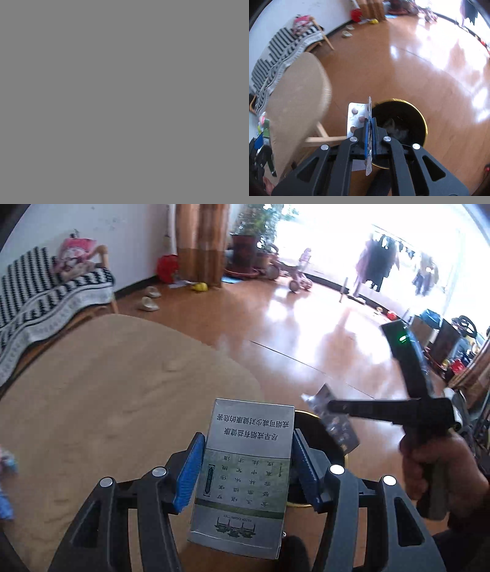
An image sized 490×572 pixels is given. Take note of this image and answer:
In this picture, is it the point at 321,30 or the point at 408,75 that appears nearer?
the point at 408,75

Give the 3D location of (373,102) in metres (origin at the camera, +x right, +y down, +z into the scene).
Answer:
(0.019, 0.023, 0.632)

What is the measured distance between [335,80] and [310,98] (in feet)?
2.283

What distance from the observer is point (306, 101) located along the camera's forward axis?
182 mm

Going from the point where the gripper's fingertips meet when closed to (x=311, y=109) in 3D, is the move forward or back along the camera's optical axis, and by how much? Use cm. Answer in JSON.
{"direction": "forward", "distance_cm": 3.8}

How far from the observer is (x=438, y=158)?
355mm

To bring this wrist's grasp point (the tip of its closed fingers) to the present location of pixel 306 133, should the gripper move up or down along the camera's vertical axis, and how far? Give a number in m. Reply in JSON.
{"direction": "down", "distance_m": 0.034}

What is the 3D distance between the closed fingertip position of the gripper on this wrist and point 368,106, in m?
0.028

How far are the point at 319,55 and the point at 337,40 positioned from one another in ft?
1.407

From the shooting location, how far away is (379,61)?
786mm

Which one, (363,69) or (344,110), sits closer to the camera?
(344,110)

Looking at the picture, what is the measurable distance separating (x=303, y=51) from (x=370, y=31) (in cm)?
98.0

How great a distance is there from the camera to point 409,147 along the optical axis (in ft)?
0.220

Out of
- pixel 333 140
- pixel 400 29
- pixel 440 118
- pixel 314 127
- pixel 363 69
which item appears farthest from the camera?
pixel 400 29

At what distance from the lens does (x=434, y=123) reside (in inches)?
18.05

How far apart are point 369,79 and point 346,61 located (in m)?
0.402

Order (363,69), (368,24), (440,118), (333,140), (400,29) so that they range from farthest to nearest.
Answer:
(368,24)
(400,29)
(363,69)
(440,118)
(333,140)

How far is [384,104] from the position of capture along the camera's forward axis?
0.350 meters

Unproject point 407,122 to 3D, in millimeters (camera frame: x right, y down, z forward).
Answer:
(193, 122, 437)

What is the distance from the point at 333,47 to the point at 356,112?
4.813 feet

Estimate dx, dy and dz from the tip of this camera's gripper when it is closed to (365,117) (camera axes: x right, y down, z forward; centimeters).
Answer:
(-0.7, -1.0, 0.0)

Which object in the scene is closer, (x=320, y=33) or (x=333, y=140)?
(x=333, y=140)

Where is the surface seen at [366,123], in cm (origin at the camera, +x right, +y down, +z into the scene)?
(-0.4, 2.8, 10.0)

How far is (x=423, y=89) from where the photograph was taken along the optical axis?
57.0cm

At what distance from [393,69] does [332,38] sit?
152.1cm

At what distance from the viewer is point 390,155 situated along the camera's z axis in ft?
0.197

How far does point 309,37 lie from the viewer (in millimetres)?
740
